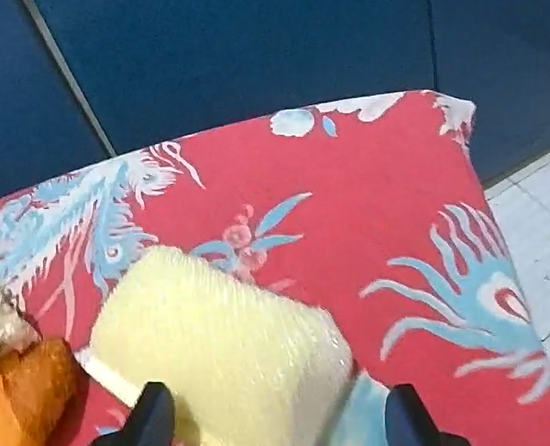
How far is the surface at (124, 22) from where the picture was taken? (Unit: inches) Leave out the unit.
17.3
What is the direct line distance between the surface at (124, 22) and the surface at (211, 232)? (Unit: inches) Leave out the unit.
13.9
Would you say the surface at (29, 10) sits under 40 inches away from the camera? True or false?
true
